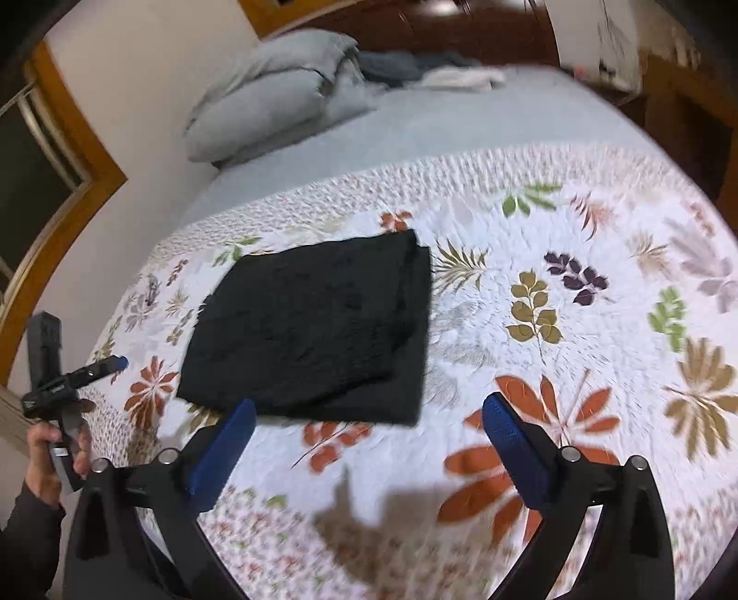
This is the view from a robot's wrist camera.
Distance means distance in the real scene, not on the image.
pixel (x=251, y=442)–pixel (x=470, y=253) distance = 0.361 metres
Euclidean pixel (x=543, y=206)–pixel (x=226, y=225) = 0.741 metres
more remote of pixel (x=470, y=253) and pixel (x=226, y=225) = pixel (x=226, y=225)
pixel (x=251, y=442) camera distance = 0.285 metres
pixel (x=152, y=375) vs pixel (x=543, y=206) farther = pixel (x=152, y=375)
estimated depth of pixel (x=432, y=295) = 0.337 metres
